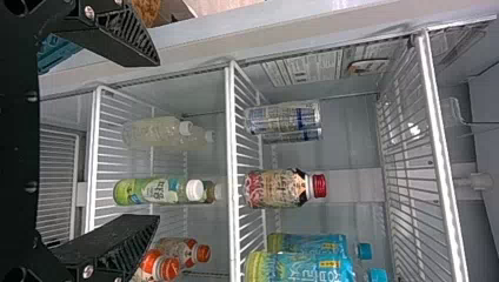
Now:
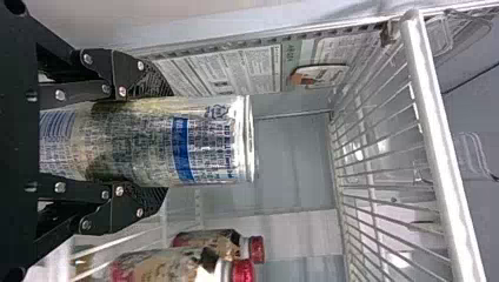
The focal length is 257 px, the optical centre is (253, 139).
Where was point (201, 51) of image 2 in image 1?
[294, 56]
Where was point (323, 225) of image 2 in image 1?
[369, 178]
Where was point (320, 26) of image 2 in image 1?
[368, 39]
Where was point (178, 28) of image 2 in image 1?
[286, 45]
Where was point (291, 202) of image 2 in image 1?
[345, 161]
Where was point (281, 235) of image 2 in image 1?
[337, 185]
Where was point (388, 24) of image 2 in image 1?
[411, 36]
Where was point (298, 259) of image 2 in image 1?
[349, 203]
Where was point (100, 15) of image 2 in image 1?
[250, 42]
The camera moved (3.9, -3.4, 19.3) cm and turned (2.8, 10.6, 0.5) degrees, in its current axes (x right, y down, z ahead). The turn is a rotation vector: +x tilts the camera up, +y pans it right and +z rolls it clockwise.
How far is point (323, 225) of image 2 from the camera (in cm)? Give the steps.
In image 1: (369, 178)
Lens distortion: small
With the camera's turn undone = (369, 178) rotated by (-2.8, -10.6, -0.5) degrees = (317, 187)
Disparity in y = 187 - 225 = -38 px
Pixels from centre = 187 - 139 = 48 px
Depth = (focal length * move down - pixels from centre * move ahead) / disparity = (257 * (-3.4) - 48 * 19.3) / (-38) = (-873.8 - 926.4) / (-38) = -1800.2 / (-38) = 47.4 cm
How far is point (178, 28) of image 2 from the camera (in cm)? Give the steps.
In image 1: (286, 45)
Lens distortion: small
With the camera's turn undone = (286, 45) rotated by (-2.8, -10.6, -0.5) degrees = (237, 59)
Disparity in x = 237 - 178 = 59 px
Pixels from centre = 237 - 253 = -16 px
Depth = (focal length * move right - pixels from centre * move ahead) / disparity = (257 * 3.9 - (-16) * 19.3) / 59 = (1002.3 - (-308.8)) / 59 = 1311.1 / 59 = 22.2 cm
